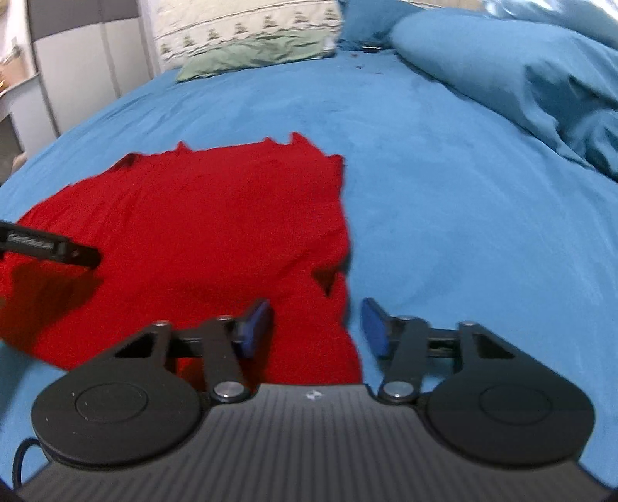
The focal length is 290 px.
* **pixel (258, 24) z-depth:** 108 cm
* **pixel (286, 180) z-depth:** 21 cm
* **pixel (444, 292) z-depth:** 17 cm
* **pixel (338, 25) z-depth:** 113 cm
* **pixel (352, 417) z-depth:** 5 cm
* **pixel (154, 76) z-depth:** 111 cm
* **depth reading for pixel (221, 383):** 6 cm
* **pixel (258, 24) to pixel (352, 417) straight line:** 159 cm
